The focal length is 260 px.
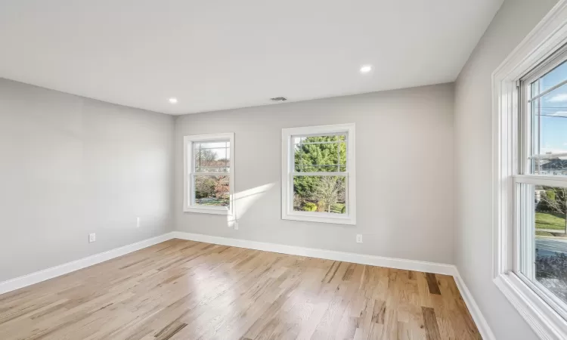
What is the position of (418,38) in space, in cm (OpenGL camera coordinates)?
(111, 108, -215)

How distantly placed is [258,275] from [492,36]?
329 centimetres

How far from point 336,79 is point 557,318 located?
8.78 feet

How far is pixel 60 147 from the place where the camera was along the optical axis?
11.4 feet

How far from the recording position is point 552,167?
1396mm

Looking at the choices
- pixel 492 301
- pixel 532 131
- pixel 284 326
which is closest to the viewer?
pixel 532 131

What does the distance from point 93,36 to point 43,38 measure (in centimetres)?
39

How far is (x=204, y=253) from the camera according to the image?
4.22 m

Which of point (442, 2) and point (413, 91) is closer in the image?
point (442, 2)

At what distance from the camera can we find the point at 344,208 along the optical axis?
3957 millimetres

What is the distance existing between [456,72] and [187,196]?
183 inches

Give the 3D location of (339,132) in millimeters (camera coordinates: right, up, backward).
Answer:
(835, 562, -3928)

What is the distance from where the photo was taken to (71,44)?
2174 millimetres

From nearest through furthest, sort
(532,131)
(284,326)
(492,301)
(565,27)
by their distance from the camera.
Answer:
1. (565,27)
2. (532,131)
3. (492,301)
4. (284,326)

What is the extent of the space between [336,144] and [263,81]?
4.94 feet

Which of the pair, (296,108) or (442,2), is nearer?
(442,2)

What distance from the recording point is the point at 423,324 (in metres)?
2.28

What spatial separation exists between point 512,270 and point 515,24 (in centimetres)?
154

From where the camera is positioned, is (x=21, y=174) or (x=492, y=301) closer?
(x=492, y=301)

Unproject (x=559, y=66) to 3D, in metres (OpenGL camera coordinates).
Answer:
(1.39, 0.52, -1.32)

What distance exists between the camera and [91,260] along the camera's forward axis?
3.77m

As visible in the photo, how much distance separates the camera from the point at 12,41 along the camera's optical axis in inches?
82.6

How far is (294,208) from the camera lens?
4.27 meters
